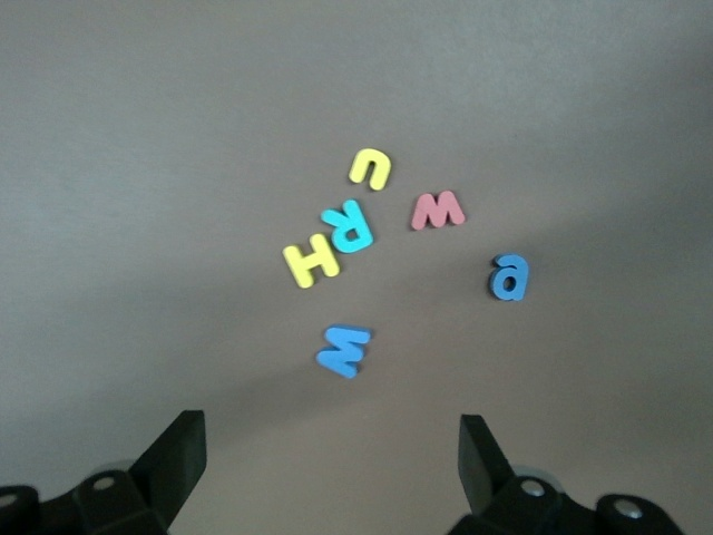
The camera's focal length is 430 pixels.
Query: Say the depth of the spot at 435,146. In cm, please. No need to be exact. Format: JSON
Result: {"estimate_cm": 29}
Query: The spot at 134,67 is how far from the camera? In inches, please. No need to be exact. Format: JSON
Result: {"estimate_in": 11}
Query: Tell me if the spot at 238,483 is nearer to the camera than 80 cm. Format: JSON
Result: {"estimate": true}
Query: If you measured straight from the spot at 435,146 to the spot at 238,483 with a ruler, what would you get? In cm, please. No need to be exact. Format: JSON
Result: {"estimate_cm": 30}
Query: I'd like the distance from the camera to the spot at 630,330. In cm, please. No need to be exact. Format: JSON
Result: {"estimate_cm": 33}
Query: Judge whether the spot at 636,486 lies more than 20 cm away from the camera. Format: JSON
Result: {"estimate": true}
